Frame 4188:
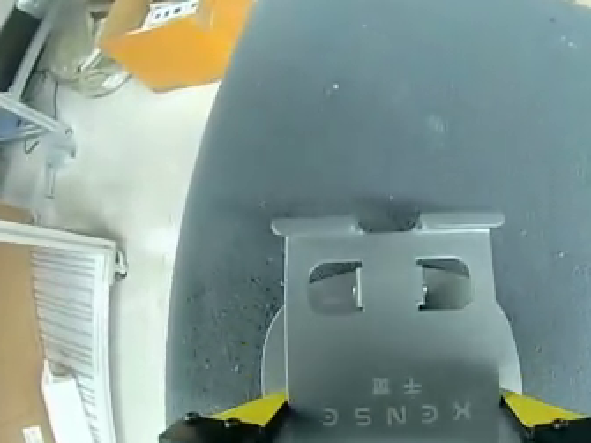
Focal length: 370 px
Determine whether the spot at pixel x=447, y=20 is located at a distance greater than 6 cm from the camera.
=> yes
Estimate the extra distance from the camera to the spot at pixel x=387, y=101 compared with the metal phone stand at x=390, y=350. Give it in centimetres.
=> 3.6
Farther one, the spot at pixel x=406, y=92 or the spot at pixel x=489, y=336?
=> spot at pixel x=406, y=92
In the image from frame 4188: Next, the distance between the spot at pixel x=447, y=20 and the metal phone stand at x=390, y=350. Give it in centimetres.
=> 13.7
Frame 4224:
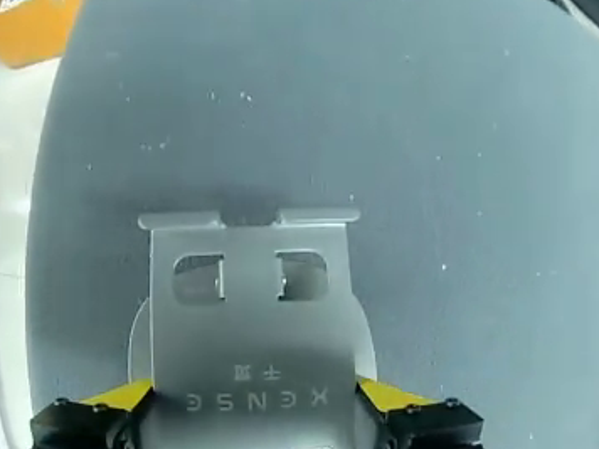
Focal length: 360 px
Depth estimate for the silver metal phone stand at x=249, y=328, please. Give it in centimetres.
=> 10.2
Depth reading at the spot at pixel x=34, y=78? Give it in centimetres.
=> 83.3
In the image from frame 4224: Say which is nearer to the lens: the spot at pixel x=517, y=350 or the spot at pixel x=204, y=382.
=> spot at pixel x=204, y=382
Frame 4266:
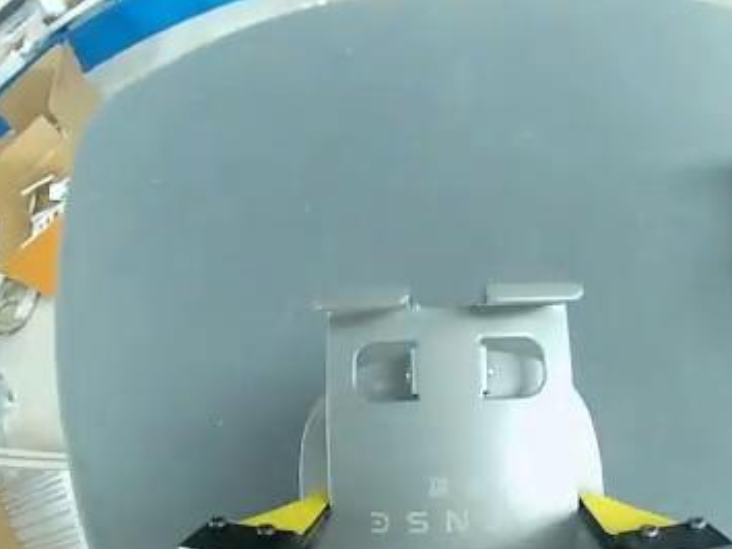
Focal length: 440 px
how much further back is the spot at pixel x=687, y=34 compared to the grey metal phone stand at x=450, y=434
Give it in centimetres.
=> 21.2
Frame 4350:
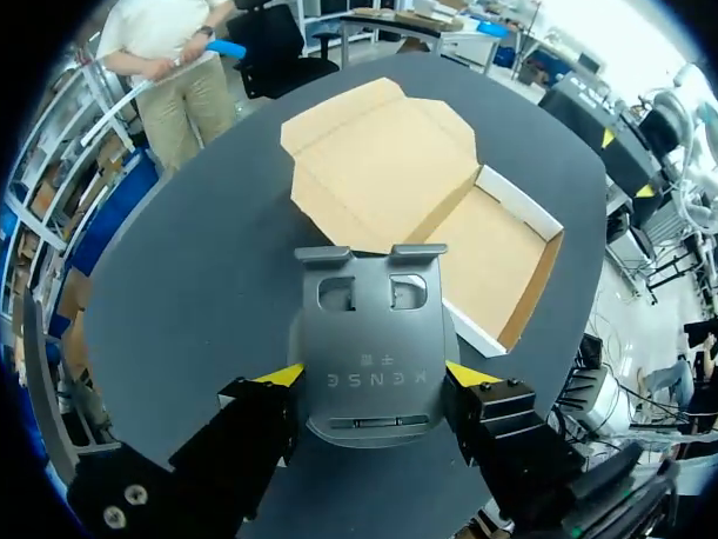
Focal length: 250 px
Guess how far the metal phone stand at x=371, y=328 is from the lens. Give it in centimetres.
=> 10.1
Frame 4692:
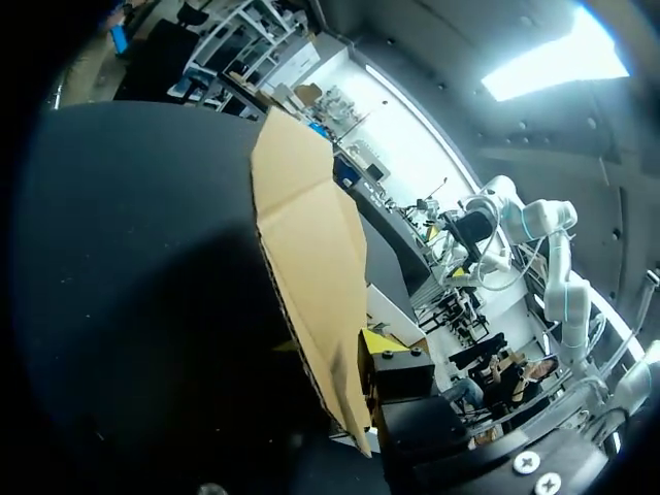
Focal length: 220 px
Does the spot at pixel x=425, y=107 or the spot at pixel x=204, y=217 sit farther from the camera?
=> spot at pixel x=425, y=107
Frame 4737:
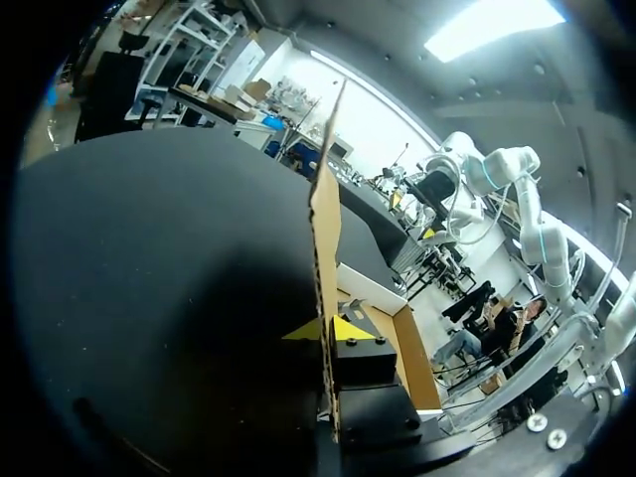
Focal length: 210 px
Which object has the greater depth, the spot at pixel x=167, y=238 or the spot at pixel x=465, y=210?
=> spot at pixel x=465, y=210
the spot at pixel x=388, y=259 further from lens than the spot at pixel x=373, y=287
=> yes
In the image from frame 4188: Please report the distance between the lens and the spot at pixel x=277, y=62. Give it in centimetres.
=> 15.0
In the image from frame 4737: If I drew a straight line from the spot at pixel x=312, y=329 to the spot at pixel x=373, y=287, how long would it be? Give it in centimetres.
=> 23.1
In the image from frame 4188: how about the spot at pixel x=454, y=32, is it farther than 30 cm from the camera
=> no
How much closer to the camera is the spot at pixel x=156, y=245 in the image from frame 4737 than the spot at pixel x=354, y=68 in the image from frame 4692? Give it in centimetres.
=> 325.9
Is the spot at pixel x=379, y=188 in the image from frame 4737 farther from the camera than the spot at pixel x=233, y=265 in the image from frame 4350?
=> yes
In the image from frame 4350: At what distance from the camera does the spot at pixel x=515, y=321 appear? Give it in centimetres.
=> 22.7
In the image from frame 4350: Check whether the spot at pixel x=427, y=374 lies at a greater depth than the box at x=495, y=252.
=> no
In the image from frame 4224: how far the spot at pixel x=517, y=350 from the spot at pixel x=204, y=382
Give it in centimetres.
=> 17.3
